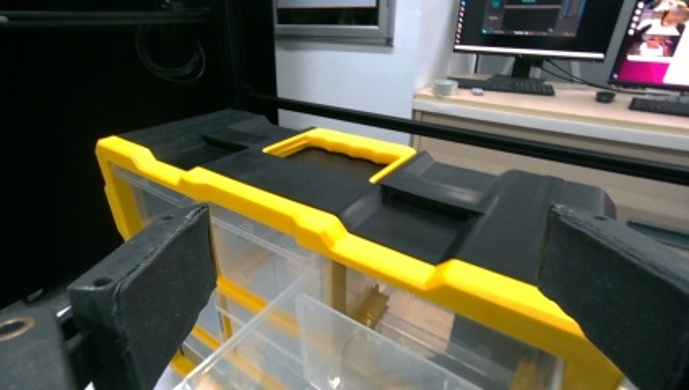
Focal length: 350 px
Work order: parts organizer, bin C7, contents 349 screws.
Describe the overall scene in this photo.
A black and yellow storage organizer with clear plastic compartments sits between two dark gripper fingers. Behind it is a light wooden desk holding computer equipment, against a pale wall. The left side of the background is mostly black.
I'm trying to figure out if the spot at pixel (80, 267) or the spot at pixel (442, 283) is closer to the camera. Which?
spot at pixel (442, 283)
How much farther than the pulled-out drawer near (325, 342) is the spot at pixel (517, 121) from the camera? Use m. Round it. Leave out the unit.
1.0
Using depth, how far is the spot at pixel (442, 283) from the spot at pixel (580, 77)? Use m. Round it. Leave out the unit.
1.7
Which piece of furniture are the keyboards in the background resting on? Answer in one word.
Desk
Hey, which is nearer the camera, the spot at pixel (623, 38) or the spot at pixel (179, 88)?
spot at pixel (623, 38)
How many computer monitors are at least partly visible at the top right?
Two computer monitors are partly visible.
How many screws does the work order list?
349 screws
